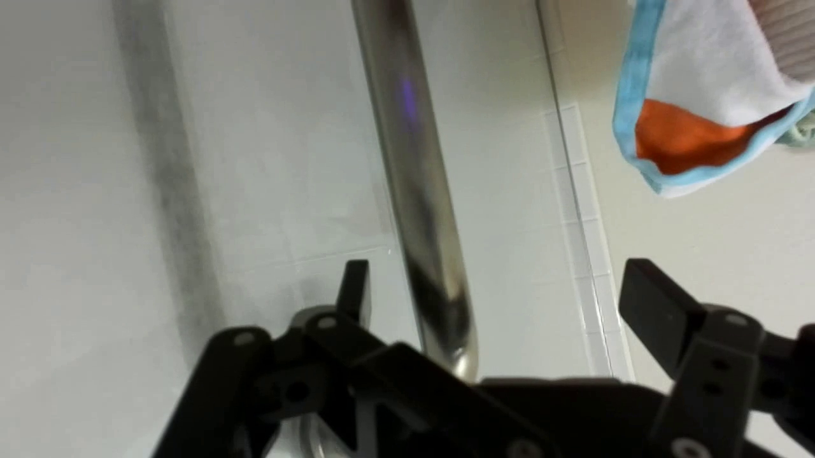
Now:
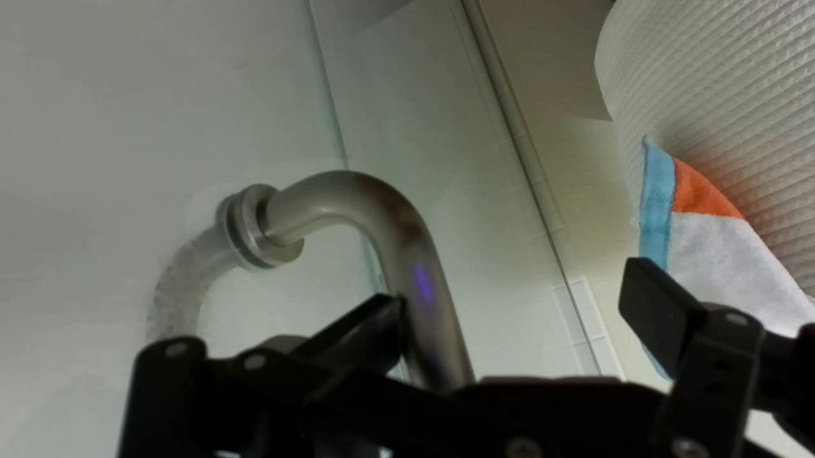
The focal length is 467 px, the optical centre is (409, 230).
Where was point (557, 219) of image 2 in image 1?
[559, 38]
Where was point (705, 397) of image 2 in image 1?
on the gripper
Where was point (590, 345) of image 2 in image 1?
[571, 168]
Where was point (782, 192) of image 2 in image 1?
out of view
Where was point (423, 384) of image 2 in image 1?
on the gripper
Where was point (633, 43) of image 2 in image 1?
out of view
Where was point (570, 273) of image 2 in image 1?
[562, 97]
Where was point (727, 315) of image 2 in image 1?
on the gripper
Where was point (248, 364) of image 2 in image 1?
on the gripper
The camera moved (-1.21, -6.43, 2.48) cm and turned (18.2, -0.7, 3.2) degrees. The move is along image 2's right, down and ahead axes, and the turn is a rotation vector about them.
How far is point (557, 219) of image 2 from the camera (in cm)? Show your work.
In image 1: (559, 38)
Lens distortion: small
Without the rotation = (559, 38) rotated by (-18.2, 0.7, -3.2) degrees = (548, 188)
Shift in y = 188 - 219 = -31 px
Pixels from centre = 188 - 230 = -42 px
Depth = (focal length · move down - pixels from centre · move ahead) / shift = (467 · (-6.43) - (-42) · 2.48) / (-31) = (-3002.81 - (-104.16)) / (-31) = -2898.65 / (-31) = 93.5 cm
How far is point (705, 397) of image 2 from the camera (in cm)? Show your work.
In image 1: it moves with the camera, so can't triangulate
Estimated depth ≈ 8.3 cm
